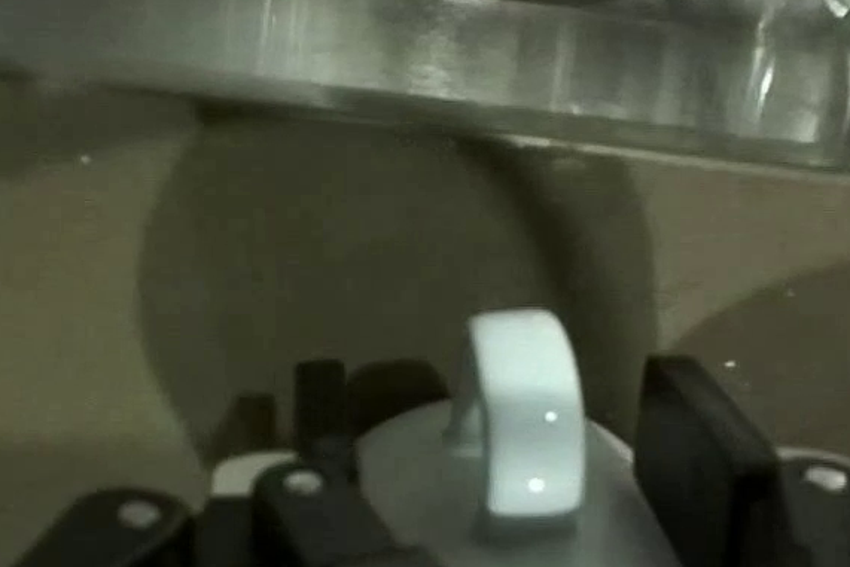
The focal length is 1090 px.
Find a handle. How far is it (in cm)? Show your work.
Position in the image: (520, 409)
Opposite edges: (516, 310), (516, 520)
Size in pixels = 520 - 310 = 210 px
Real size ≈ 2.9 cm
Distance = focal length * real size / size in pixels = 1090 * 2.9 / 210 = 15.1 cm
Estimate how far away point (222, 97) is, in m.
0.184
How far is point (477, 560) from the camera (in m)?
0.146
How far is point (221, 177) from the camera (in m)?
0.189
